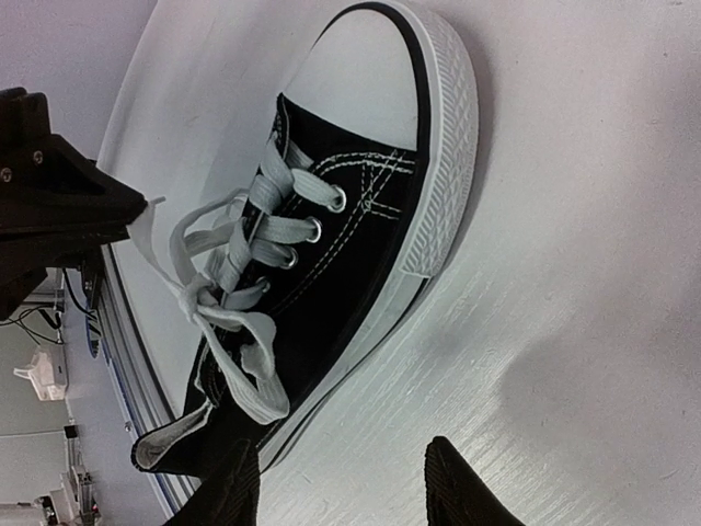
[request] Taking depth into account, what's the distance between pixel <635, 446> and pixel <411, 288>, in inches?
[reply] 3.7
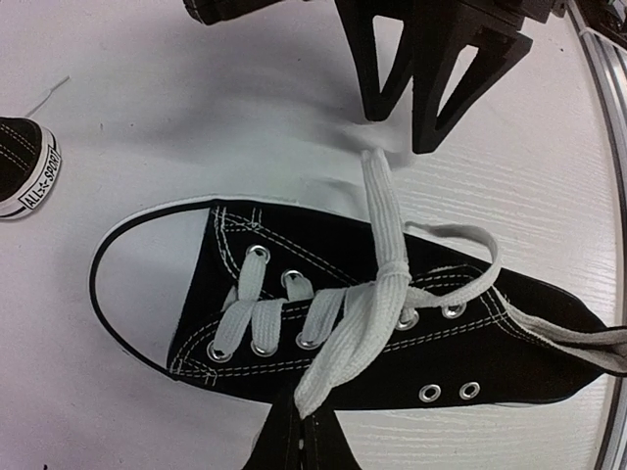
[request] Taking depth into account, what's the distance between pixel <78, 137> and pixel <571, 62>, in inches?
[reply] 16.0
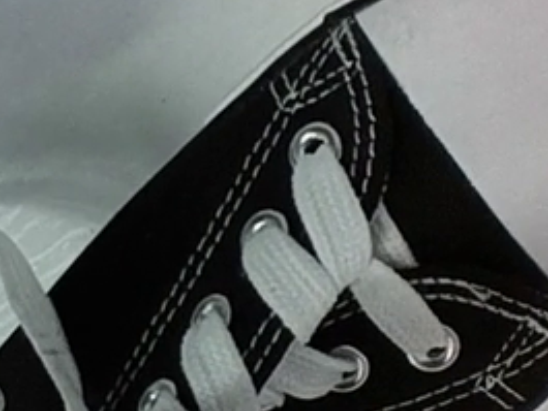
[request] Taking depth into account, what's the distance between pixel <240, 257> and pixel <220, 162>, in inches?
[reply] 0.8
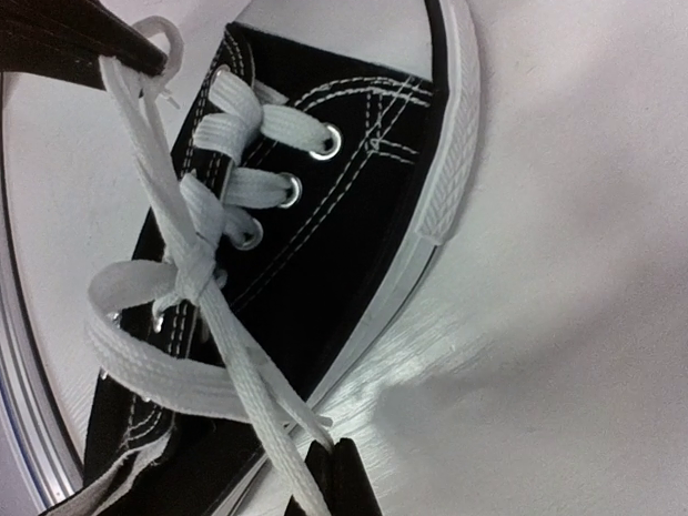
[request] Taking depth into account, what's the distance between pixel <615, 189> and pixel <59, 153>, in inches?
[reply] 11.6
